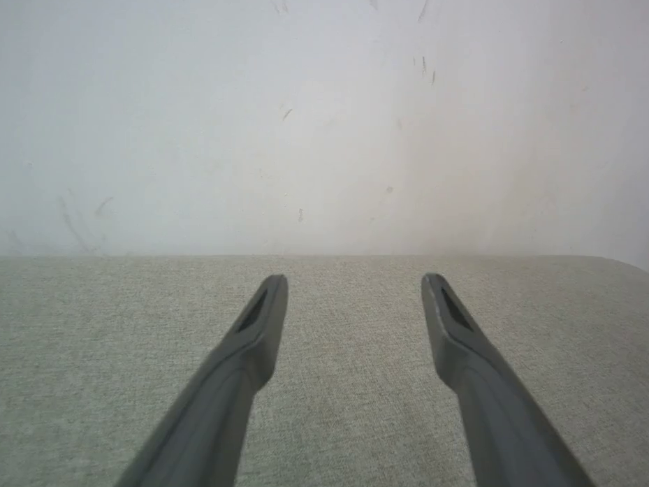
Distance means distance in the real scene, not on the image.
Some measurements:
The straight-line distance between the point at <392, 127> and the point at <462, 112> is eleven centimetres.
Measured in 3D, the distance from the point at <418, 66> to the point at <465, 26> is eight centimetres.
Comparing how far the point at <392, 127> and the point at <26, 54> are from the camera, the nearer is the point at <26, 54>.
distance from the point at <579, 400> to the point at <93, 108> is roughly forty-nine centimetres
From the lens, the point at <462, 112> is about forty-six centimetres away.
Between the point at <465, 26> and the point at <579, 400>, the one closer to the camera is the point at <579, 400>.
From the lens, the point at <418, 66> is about forty-two centimetres away.
